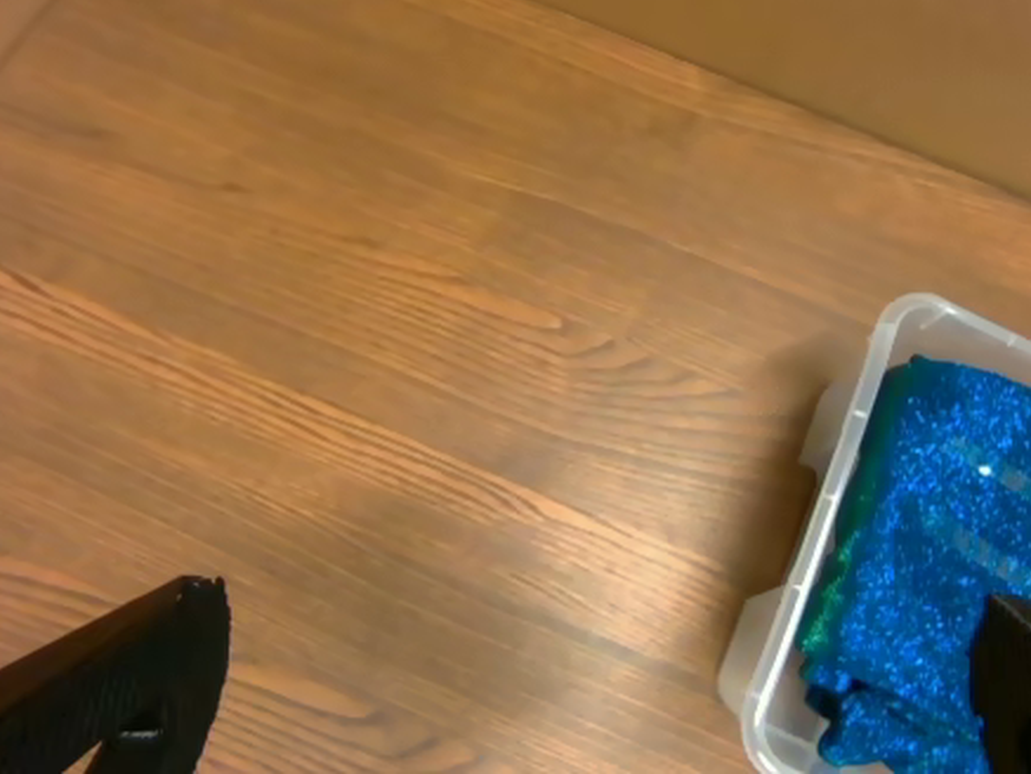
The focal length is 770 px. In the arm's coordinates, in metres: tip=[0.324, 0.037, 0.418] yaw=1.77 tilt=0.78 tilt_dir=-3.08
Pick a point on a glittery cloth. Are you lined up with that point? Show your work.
Glittery cloth: pixel (994, 501)
Where the gripper would land if it went straight down: (506, 603)
Gap right in the picture ≈ 0.262 m
Gap up in the picture ≈ 0.055 m
Picture right, in the arm's axes = (cos(yaw), sin(yaw)) = (cos(1.77), sin(1.77)) = (-0.198, 0.980)
Picture up, in the arm's axes = (-sin(yaw), cos(yaw)) = (-0.980, -0.198)
Move = gap right · picture right + gap up · picture up = 0.262 · (-0.198, 0.980) + 0.055 · (-0.980, -0.198) = (-0.106, 0.246) m
Target = tip + move = (0.324, 0.037) + (-0.106, 0.246) = (0.218, 0.283) m
Distance to move = √((-0.106)² + 0.246²) = 0.268 m
Lined up (within 0.02 m)? 0.268 ≥ 0.02, so no
